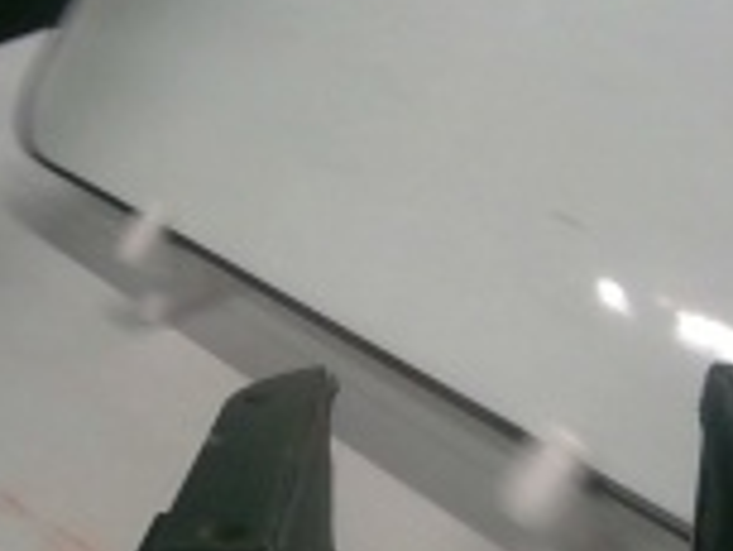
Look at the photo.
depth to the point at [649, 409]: 8.3 inches
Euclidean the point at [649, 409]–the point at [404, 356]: 2.6 inches
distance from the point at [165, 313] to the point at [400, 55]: 4.5 inches
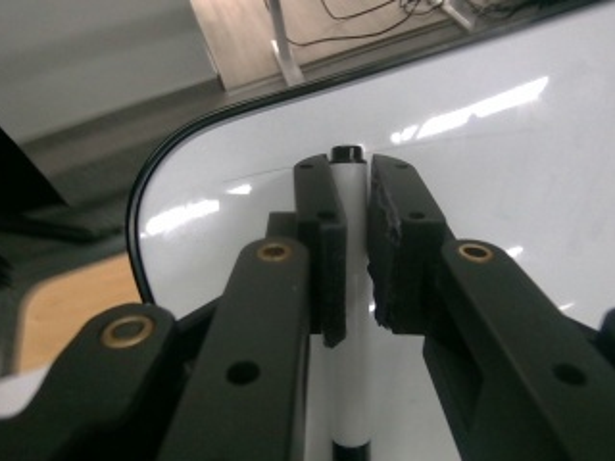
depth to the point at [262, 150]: 4.3 inches
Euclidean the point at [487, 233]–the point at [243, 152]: 2.9 inches
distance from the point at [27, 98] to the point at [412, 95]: 63.1 inches
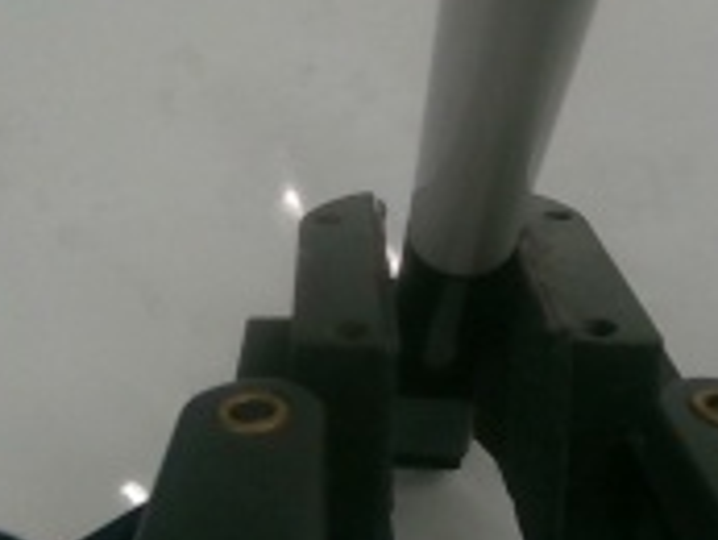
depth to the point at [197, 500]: 2.4 inches
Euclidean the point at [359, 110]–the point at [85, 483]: 2.7 inches
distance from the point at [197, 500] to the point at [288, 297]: 2.8 inches
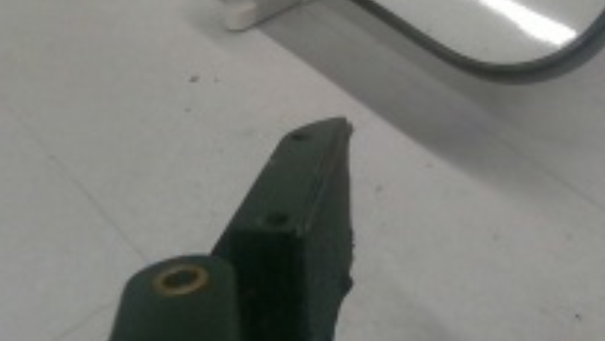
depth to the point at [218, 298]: 2.7 inches
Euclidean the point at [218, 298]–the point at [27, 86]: 6.5 inches
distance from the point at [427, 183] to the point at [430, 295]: 1.3 inches
